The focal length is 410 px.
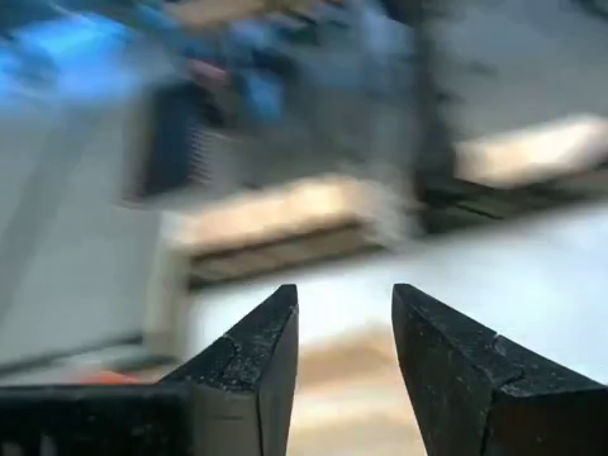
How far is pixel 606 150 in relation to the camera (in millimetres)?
620

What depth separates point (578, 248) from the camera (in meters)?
0.532

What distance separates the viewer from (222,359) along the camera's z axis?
6.6 centimetres

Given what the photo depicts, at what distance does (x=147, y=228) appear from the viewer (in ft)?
6.402

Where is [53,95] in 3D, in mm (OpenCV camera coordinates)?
(-1987, -1052, 3254)

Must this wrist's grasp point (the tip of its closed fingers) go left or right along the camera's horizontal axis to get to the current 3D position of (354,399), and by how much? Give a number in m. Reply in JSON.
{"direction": "right", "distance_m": 0.042}

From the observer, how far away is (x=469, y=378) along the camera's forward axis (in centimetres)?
6.5

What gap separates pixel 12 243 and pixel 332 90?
1.848 meters

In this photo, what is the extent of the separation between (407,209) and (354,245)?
3.71 inches

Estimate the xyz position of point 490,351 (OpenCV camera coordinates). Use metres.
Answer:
(0.031, 0.021, 0.068)

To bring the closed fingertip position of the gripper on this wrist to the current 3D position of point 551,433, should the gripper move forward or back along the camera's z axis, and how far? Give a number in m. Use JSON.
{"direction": "back", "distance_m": 0.062}

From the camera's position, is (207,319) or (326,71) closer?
(207,319)

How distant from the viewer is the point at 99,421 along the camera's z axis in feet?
0.117

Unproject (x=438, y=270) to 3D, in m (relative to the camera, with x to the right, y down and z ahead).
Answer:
(0.183, 0.057, 0.553)

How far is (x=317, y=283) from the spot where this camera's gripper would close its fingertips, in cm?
47.6

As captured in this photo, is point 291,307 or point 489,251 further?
point 489,251

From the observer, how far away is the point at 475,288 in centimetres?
52.3

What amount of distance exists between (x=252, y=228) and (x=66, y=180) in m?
2.166

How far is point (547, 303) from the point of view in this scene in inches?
19.27

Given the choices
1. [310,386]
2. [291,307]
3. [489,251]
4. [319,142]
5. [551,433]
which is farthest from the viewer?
[319,142]

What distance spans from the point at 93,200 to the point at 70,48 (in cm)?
183.9

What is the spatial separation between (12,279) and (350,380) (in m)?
2.014

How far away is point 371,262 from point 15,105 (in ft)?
12.187

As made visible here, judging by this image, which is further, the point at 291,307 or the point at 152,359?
the point at 152,359

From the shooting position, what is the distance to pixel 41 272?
1880 millimetres

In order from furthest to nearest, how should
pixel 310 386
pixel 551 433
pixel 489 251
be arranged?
pixel 489 251, pixel 310 386, pixel 551 433

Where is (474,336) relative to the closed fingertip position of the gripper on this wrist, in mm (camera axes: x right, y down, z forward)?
(20, 0, -35)
